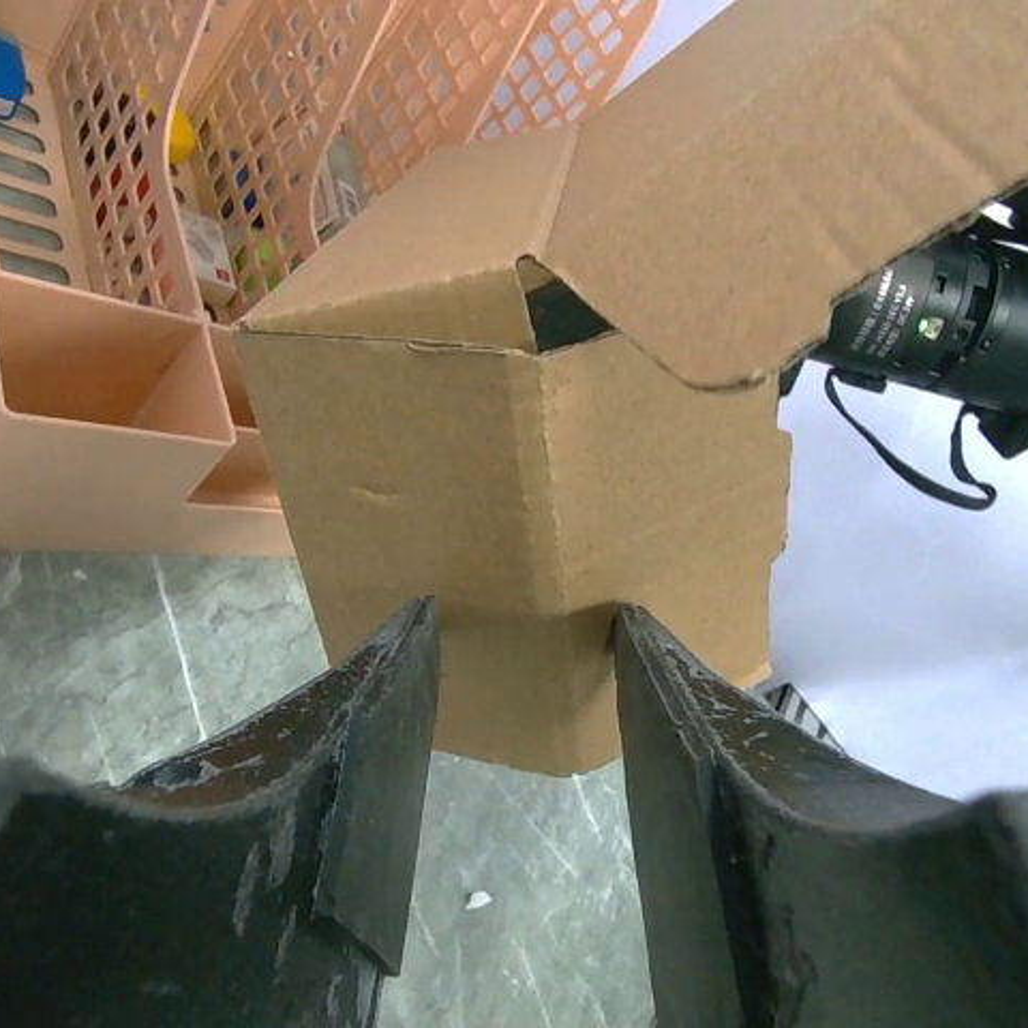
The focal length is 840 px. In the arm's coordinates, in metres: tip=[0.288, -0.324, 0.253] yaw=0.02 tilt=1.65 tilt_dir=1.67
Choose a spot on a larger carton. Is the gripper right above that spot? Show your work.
Larger carton: at (487, 472)
Going straight down, the gripper lands at: (542, 625)
Gap right in the image ≈ -0.025 m
Gap up in the image ≈ 0.009 m
Image right, in the arm's axes = (cos(yaw), sin(yaw)) = (cos(0.02), sin(0.02)) = (1.000, 0.020)
Image up, in the arm's axes = (-sin(yaw), cos(yaw)) = (-0.020, 1.000)
Move = gap right × image right + gap up × image up = -0.025 × (1.000, 0.020) + 0.009 × (-0.020, 1.000) = (-0.025, 0.008) m
Goal = tip + move = (0.288, -0.324) + (-0.025, 0.008) = (0.263, -0.316) m
Distance to move = √((-0.025)² + 0.008²) = 0.026 m
Lined up (within 0.02 m)? 0.026 ≥ 0.02, so no
